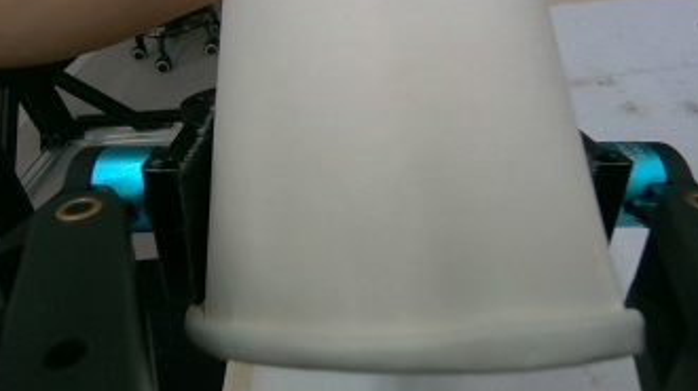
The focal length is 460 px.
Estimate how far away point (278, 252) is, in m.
0.069
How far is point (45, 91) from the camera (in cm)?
151.4
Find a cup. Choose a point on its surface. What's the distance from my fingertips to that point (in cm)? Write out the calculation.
Where the fingertips would meet: at (365, 169), depth ~ 11.2 cm
Cup: at (390, 123), depth ~ 7.2 cm
Ahead = object depth - fingertip depth = 7.2 - 11.2 = -4.0 cm
Right of the fingertips ~ 0.1 cm
Down from the fingertips ~ -1.0 cm
Distance = sqrt(ahead**2 + right**2 + down**2) = sqrt((-4.0)**2 + 0.1**2 + (-1.0)**2) = 4.1 cm
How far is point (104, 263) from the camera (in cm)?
6.1
